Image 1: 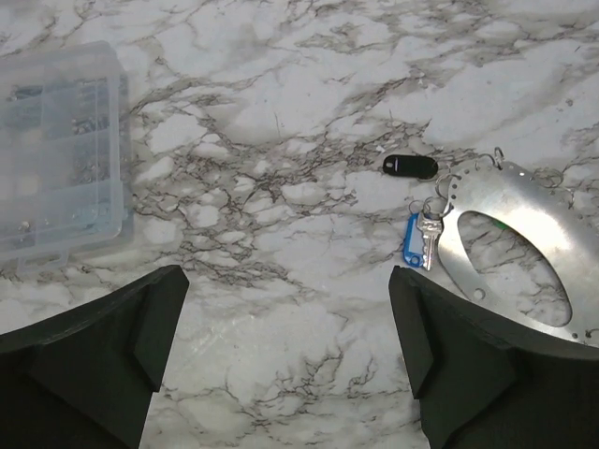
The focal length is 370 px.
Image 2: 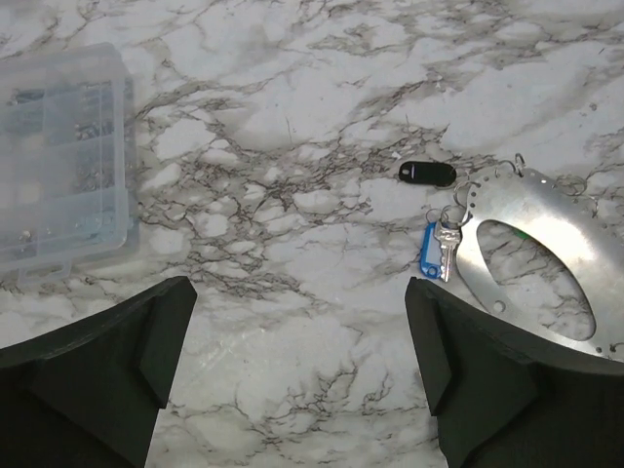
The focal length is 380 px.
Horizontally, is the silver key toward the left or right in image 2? right
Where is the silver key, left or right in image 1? right
